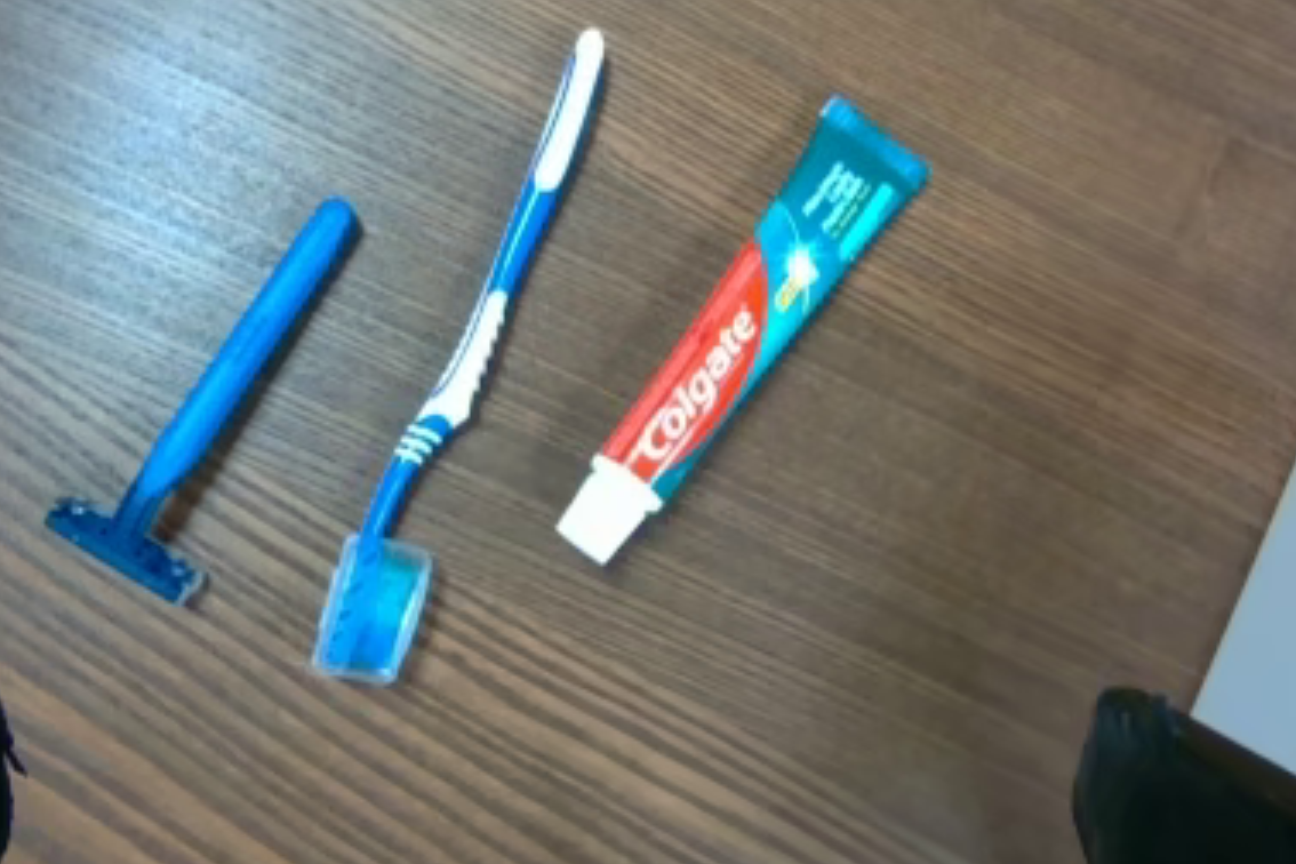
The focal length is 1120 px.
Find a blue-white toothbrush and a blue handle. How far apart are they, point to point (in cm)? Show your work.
Blue-white toothbrush: at (385, 570), depth ≈ 28.7 cm
Blue handle: at (317, 248), depth ≈ 29.6 cm
Offset in the image plane ≈ 8.6 cm
Depth offset = 29.6 − 28.7 = 0.9 cm
Straight-line distance = √(offset in the image plane² + depth offset²) = √(8.6² + 0.9²) = 8.6 cm
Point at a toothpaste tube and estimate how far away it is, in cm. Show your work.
Position in the image: (858, 176)
Edges: (566, 539), (883, 134)
Apparent size = √((883 − 566)² + (539 − 134)²) = 514 px
True size ≈ 14.3 cm
Depth = focal length × true size / apparent size = 1120 × 14.3 / 514 = 31.2 cm
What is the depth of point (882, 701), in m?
0.300
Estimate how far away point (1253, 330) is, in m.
0.319
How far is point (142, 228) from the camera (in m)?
0.305
